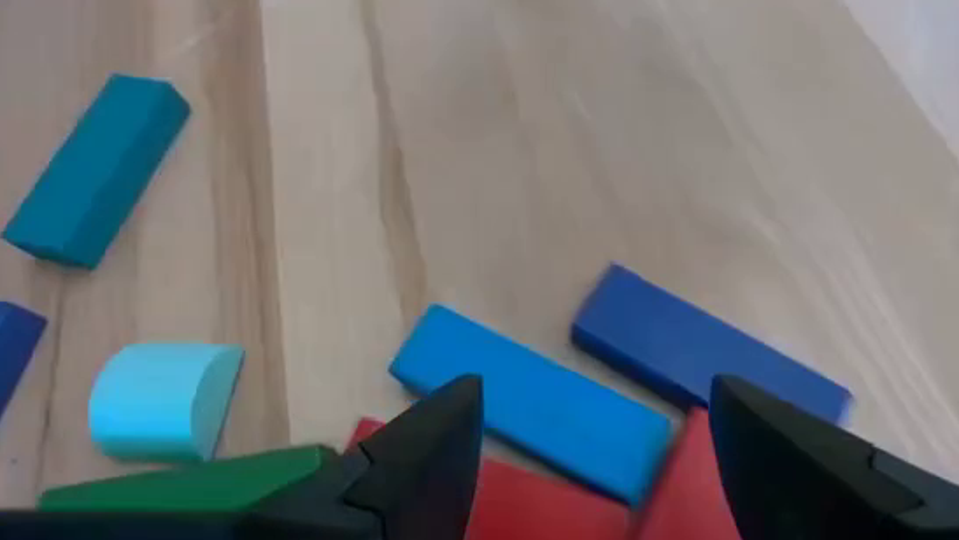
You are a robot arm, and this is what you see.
tool tip to the small blue block at [74, 209]: 186 millimeters
